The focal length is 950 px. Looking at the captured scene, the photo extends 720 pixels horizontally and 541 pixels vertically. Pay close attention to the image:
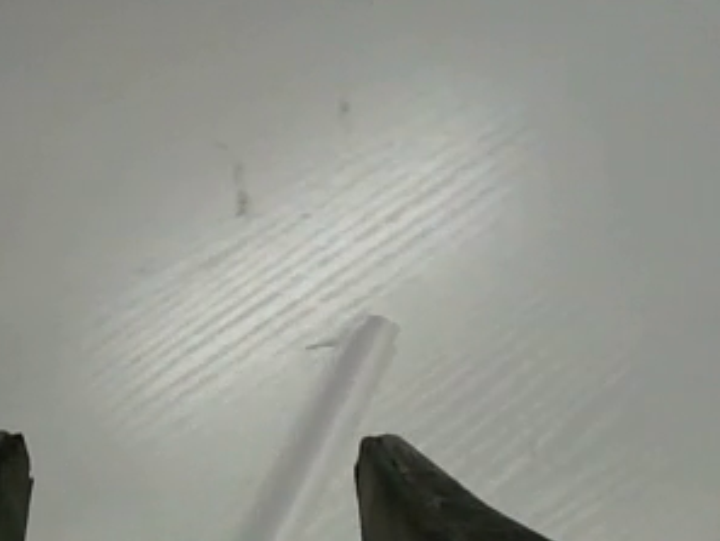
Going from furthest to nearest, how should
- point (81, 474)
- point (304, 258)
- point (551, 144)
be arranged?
point (551, 144), point (304, 258), point (81, 474)

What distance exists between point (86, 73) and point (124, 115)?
18mm

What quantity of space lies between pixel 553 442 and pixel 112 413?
0.422 ft

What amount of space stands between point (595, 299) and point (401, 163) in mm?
71

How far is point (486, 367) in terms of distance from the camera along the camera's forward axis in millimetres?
286

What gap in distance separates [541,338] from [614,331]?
0.022 meters

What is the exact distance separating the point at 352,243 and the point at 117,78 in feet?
0.290

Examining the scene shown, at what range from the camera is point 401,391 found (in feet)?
0.918

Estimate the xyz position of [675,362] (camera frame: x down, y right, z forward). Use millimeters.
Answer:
(28, 93, 296)

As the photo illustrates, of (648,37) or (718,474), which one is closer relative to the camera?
(718,474)

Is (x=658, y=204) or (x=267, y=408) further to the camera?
(x=658, y=204)

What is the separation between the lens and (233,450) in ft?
0.877

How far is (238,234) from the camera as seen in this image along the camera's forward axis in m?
0.284

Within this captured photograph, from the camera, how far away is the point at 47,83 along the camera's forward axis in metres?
0.286

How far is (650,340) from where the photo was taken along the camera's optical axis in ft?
0.973

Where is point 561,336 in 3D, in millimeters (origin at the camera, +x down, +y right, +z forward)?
(20, 59, 292)

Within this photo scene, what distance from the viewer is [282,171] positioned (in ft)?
0.955

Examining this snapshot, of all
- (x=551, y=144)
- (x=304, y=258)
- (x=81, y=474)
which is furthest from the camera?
(x=551, y=144)

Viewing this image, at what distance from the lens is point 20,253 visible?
0.271 m

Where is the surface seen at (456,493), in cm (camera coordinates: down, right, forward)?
(2.7, 1.1, 11.5)

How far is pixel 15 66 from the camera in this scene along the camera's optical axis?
11.26 inches

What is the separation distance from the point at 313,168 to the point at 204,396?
0.077 meters

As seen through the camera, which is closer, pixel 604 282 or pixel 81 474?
pixel 81 474
